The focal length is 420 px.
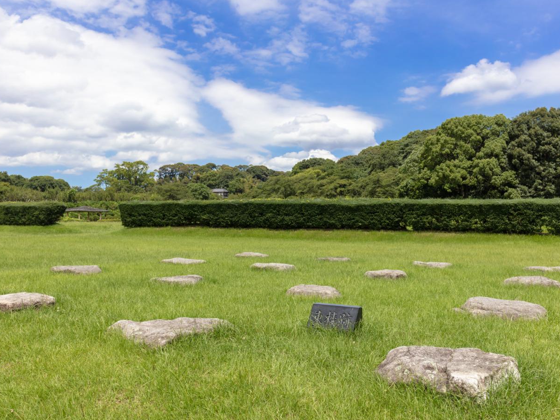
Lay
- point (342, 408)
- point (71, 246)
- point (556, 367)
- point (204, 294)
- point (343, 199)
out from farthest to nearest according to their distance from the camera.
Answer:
point (343, 199) > point (71, 246) > point (204, 294) > point (556, 367) > point (342, 408)

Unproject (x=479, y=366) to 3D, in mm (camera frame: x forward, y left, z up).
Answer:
(2859, -1404, -1099)

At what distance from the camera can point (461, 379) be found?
275cm

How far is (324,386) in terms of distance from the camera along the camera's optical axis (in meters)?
3.06

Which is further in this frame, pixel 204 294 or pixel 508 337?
pixel 204 294

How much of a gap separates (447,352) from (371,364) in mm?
627

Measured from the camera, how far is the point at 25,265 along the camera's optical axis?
34.0 ft

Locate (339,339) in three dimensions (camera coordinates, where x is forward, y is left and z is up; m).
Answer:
(4.00, -0.58, -1.25)

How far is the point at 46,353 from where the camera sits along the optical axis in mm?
3913

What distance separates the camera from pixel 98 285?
711 cm

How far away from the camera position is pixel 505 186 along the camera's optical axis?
2924cm

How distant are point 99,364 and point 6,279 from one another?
507 cm

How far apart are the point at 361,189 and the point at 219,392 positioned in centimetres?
4687

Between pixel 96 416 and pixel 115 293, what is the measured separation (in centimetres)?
384

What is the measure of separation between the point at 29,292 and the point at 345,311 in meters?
4.34

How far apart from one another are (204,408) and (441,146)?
3208cm

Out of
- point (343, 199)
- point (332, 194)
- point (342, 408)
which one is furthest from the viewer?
point (332, 194)

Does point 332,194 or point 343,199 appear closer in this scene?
point 343,199

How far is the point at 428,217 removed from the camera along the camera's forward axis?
64.4ft

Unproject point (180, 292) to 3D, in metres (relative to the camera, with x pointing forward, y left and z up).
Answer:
(6.52, 1.50, -1.26)

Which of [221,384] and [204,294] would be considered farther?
[204,294]

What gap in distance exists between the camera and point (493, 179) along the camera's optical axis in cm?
2894

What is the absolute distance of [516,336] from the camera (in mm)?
4221
